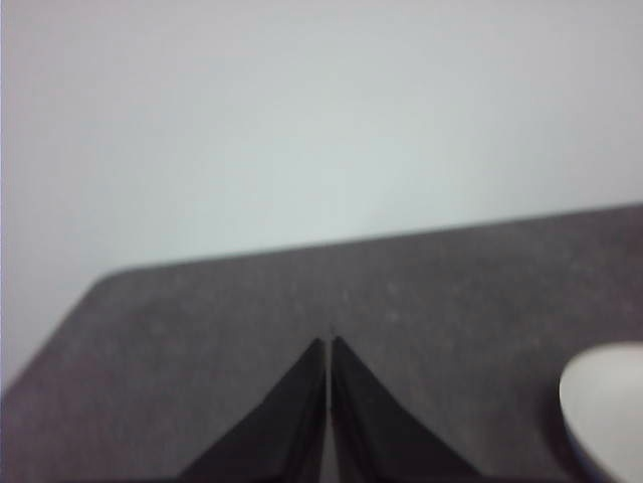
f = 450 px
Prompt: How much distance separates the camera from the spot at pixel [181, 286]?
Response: 67.8 cm

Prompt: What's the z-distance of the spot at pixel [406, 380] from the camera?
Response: 43.8 cm

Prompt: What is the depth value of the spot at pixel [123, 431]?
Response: 40.9 cm

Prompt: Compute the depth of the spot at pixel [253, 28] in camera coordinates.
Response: 64.3 cm

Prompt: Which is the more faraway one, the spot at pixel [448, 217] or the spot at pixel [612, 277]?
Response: the spot at pixel [448, 217]

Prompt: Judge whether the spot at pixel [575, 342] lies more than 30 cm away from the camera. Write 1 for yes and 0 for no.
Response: 1

